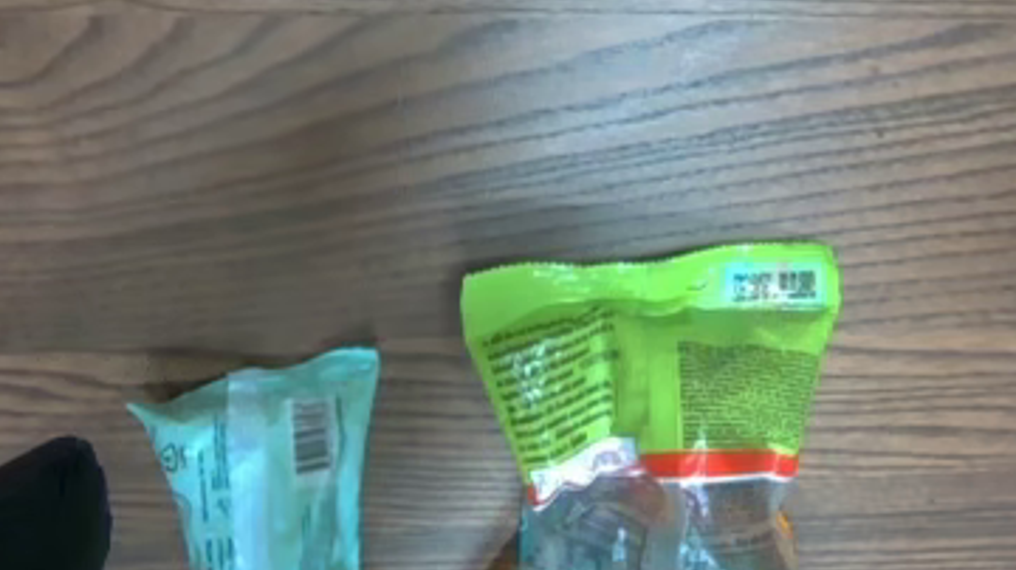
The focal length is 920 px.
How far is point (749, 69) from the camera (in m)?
0.349
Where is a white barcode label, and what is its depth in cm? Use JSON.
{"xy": [311, 410], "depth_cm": 31.9}
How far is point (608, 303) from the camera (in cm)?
32.8
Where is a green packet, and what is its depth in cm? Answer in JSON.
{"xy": [650, 359], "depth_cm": 31.9}
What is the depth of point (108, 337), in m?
0.333
